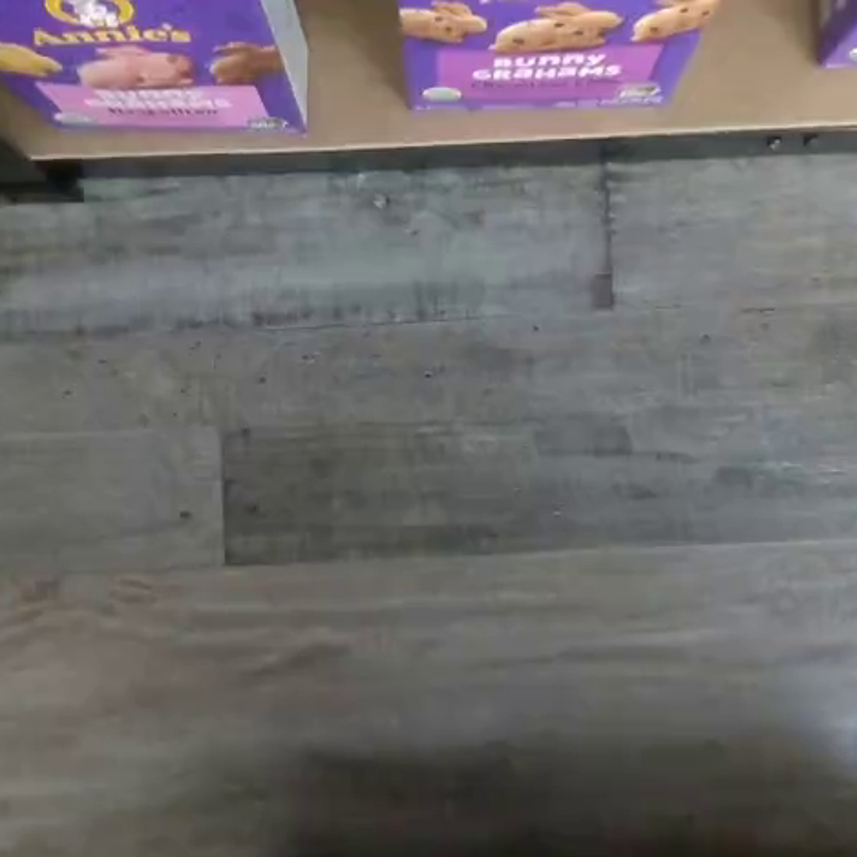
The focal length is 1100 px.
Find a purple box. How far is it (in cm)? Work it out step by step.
Pixel: (477, 53)
Opposite edges: (404, 54), (689, 54)
Span in the image = 689 - 404 = 285 px
True span ≈ 13.5 cm
Distance from the camera = focal length · true span / span in the image = 1100 · 13.5 / 285 = 52.1 cm
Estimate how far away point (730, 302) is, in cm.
65.8
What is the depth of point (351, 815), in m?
0.65
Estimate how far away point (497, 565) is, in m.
0.66
